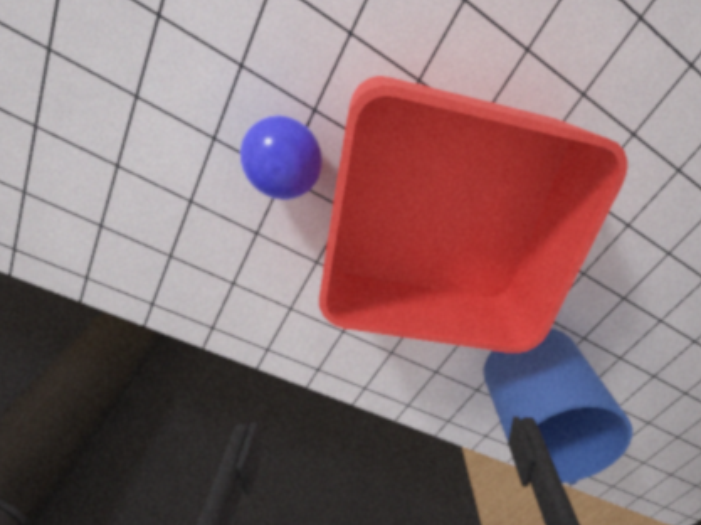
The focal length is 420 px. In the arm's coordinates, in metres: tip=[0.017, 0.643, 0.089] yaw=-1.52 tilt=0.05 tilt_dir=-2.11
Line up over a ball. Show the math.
Ball: pixel (281, 157)
Going straight down, the gripper lands at: (373, 245)
Offset right in the picture ~ -0.044 m
Offset up in the picture ~ 0.066 m
Picture right, in the arm's axes = (cos(yaw), sin(yaw)) = (cos(-1.52), sin(-1.52)) = (0.051, -0.999)
Picture up, in the arm's axes = (-sin(yaw), cos(yaw)) = (0.999, 0.051)
Move = offset right * picture right + offset up * picture up = -0.044 * (0.051, -0.999) + 0.066 * (0.999, 0.051) = (0.064, 0.047) m
New position = tip + move = (0.017, 0.643) + (0.064, 0.047) = (0.081, 0.690) m
Length of the move = sqrt(0.064**2 + 0.047**2) = 0.079 m
Lined up before moving (within 0.02 m)? 0.079 >= 0.02, so no
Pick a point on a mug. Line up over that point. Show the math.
Mug: pixel (553, 391)
Going straight down, the gripper lands at: (373, 245)
Offset right in the picture ~ 0.110 m
Offset up in the picture ~ -0.077 m
Picture right, in the arm's axes = (cos(yaw), sin(yaw)) = (cos(-1.52), sin(-1.52)) = (0.051, -0.999)
Picture up, in the arm's axes = (-sin(yaw), cos(yaw)) = (0.999, 0.051)
Move = offset right * picture right + offset up * picture up = 0.110 * (0.051, -0.999) + (-0.077) * (0.999, 0.051) = (-0.071, -0.114) m
New position = tip + move = (0.017, 0.643) + (-0.071, -0.114) = (-0.054, 0.529) m
Length of the move = sqrt((-0.071)**2 + (-0.114)**2) = 0.134 m
Lined up before moving (within 0.02 m)? 0.134 >= 0.02, so no
